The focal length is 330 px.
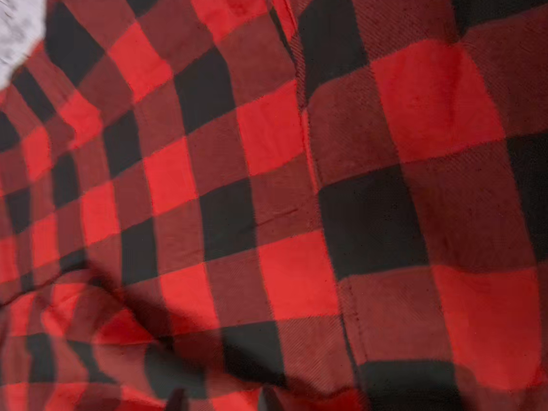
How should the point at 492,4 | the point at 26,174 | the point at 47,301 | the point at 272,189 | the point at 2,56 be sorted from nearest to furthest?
the point at 492,4, the point at 272,189, the point at 47,301, the point at 26,174, the point at 2,56

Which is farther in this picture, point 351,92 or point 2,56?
point 2,56

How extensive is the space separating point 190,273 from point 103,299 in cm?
7.4

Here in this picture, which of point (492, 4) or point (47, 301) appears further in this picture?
point (47, 301)

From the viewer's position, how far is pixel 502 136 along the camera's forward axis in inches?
4.99

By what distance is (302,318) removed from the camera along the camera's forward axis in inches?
6.83

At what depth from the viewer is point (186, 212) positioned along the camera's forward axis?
210mm

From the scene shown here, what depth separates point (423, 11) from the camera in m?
0.13

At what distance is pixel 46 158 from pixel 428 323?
31.8cm

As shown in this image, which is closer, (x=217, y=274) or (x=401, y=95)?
(x=401, y=95)

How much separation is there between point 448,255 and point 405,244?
1.5 centimetres

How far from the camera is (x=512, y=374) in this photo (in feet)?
0.42

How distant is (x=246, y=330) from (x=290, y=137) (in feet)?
0.35

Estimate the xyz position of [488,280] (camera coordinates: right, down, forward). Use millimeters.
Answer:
(75, 26, 130)

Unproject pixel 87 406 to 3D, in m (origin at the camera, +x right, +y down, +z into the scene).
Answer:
(-0.128, 0.130, 0.200)

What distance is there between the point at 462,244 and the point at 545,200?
0.088 feet

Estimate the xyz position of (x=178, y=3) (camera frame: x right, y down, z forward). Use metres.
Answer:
(-0.058, -0.111, 0.191)

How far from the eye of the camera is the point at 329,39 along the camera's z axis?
151mm

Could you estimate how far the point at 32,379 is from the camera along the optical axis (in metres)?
0.24

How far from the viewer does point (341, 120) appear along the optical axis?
0.15 m

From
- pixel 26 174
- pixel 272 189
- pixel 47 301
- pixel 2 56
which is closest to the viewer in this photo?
pixel 272 189

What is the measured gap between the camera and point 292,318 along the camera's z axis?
176 millimetres
